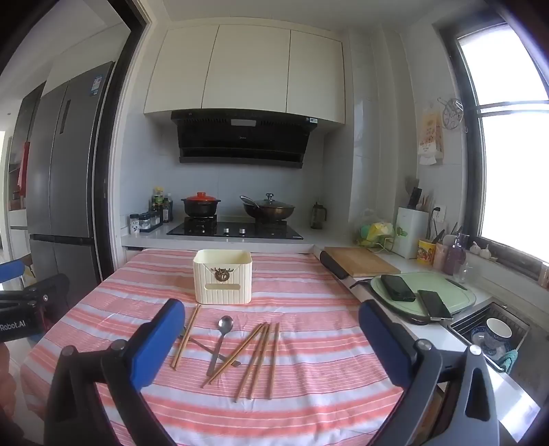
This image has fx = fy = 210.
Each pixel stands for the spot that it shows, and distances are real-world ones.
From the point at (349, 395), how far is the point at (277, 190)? 1443 millimeters.
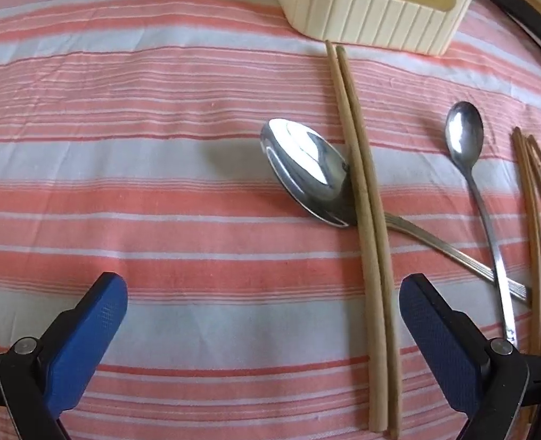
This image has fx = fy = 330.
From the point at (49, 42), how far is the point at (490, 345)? 300 millimeters.
